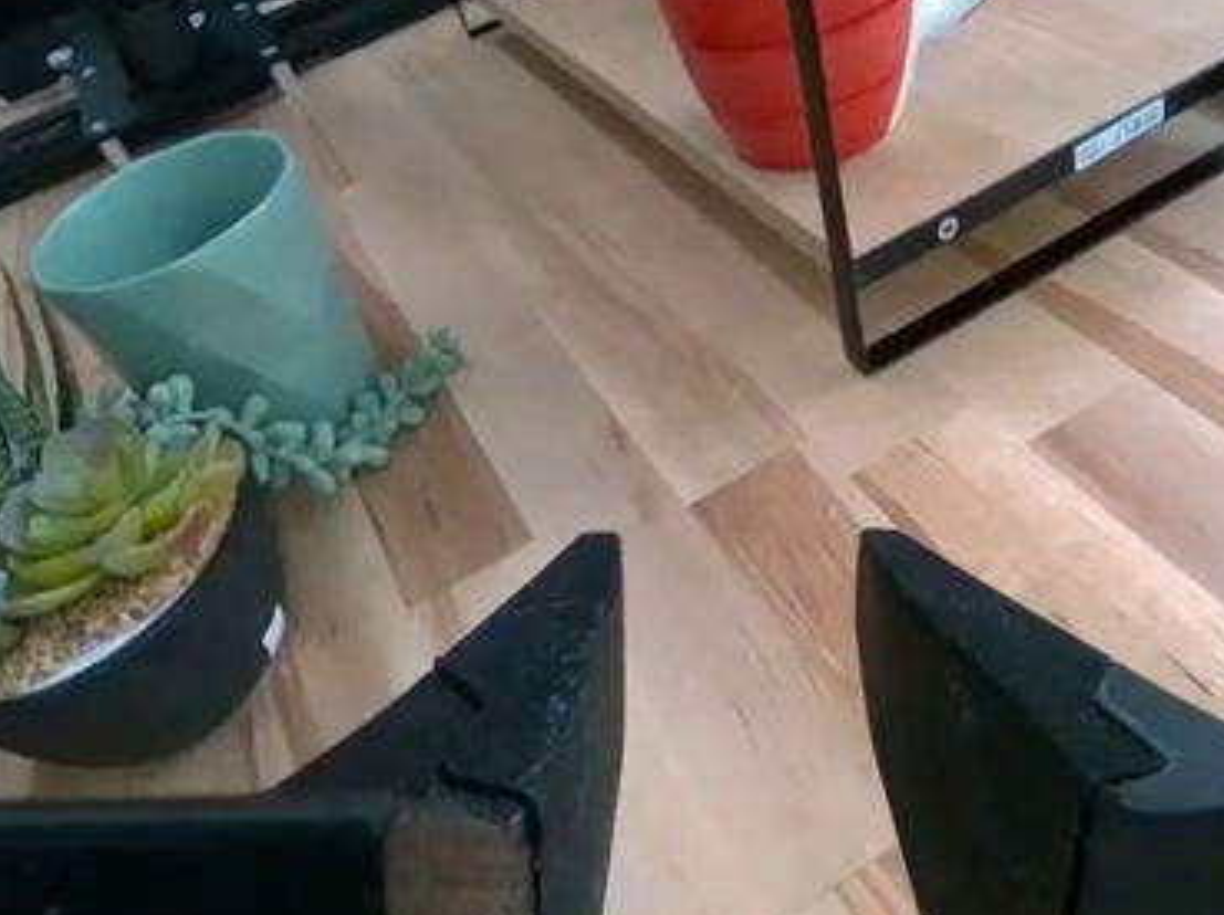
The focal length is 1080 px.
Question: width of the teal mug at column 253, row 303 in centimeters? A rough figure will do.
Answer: About 8 cm.

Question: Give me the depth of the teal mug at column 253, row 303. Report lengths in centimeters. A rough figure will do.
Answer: About 33 cm.

